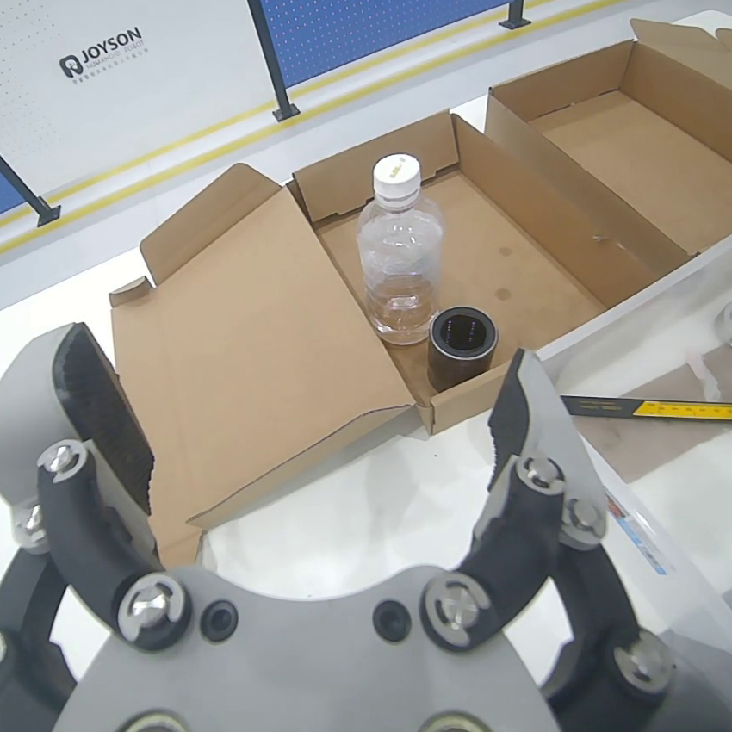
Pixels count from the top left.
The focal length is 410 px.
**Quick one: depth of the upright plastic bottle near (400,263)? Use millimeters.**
306 mm.

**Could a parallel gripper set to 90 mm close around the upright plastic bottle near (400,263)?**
Yep.

